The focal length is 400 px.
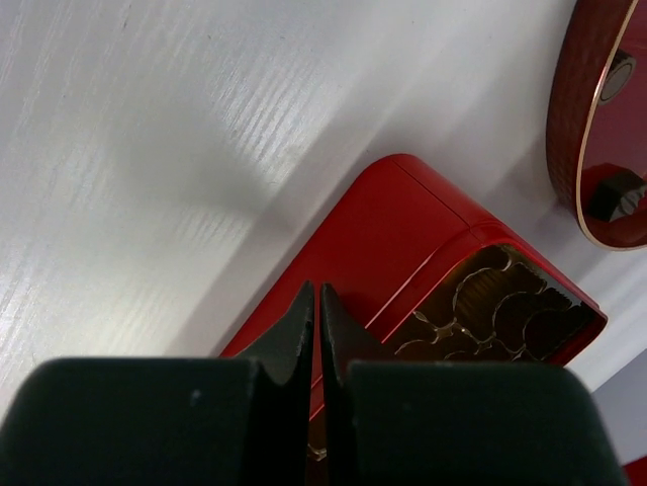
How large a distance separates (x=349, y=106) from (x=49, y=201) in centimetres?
10.1

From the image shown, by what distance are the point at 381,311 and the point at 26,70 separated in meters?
0.120

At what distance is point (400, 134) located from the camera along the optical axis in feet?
0.521

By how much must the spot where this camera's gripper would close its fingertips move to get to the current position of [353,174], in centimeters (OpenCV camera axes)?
(1.5, -4.7, 1.1)

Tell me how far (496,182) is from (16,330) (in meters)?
0.216

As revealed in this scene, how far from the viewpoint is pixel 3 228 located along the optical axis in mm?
116

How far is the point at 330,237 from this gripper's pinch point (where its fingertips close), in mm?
26

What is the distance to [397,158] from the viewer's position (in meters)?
0.160

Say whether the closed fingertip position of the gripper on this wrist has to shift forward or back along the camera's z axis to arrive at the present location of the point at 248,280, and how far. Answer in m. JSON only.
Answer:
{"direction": "forward", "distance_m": 0.020}

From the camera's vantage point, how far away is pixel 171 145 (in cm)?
12.3

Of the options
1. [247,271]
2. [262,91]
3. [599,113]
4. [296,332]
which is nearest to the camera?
[296,332]

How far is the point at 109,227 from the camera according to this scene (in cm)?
13.0

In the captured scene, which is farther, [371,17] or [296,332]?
[371,17]

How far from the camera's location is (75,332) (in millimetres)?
147

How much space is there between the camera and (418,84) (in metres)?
0.149

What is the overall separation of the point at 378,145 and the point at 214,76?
68 mm

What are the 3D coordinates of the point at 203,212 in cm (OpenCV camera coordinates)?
(-4.3, -1.2, 14.1)

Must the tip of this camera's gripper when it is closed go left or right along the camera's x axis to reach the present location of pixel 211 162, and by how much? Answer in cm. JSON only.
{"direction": "left", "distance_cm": 3.4}

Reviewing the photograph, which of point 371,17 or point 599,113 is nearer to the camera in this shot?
point 371,17

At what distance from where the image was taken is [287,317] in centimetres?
10.9

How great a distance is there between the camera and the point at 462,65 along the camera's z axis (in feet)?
0.499

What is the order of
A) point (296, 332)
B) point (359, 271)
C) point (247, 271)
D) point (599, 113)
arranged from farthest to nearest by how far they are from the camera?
point (599, 113) → point (247, 271) → point (359, 271) → point (296, 332)

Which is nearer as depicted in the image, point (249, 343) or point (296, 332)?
point (296, 332)

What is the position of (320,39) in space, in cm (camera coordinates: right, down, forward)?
(-0.1, -6.4, 12.4)

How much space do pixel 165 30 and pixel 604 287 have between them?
409 millimetres

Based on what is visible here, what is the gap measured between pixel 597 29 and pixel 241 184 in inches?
5.76

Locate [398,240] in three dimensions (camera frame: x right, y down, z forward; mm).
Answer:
(26, -2, 139)
